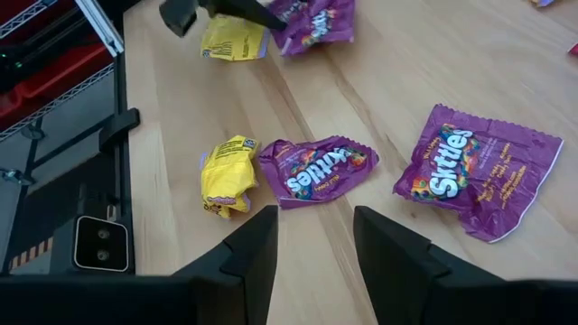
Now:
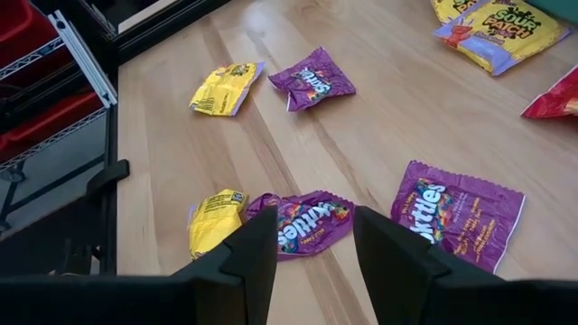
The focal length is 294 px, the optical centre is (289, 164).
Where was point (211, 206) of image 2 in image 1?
[222, 152]
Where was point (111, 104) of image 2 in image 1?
[118, 52]
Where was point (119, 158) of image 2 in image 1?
[129, 107]
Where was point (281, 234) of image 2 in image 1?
[294, 180]
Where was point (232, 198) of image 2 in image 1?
[244, 144]
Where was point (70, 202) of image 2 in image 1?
[89, 158]
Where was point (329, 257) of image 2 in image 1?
[343, 204]
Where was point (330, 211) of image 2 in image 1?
[347, 157]
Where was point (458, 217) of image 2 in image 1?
[485, 163]
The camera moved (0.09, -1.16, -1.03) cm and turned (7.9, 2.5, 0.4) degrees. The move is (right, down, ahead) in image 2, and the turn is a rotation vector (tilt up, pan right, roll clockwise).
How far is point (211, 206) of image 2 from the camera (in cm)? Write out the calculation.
Same point in image 1: (222, 152)
Lens distortion: small
Without the rotation = (222, 152) rotated by (-7.9, -2.5, -0.4) degrees = (208, 193)
Shift in y = 193 - 206 = -13 px
Pixels from centre = 193 - 164 = 29 px
Depth = (focal length * move down - pixels from centre * move ahead) / shift = (294 * (-1.16) - 29 * (-1.03)) / (-13) = (-341.04 - (-29.87)) / (-13) = -311.17 / (-13) = 23.9 cm
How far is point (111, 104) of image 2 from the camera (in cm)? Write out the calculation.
Same point in image 1: (118, 52)
Lens distortion: small
Without the rotation = (118, 52) rotated by (-7.9, -2.5, -0.4) degrees = (107, 95)
Shift in y = 95 - 104 = -9 px, too small to triangulate
Estimated depth ~ 44.3 cm
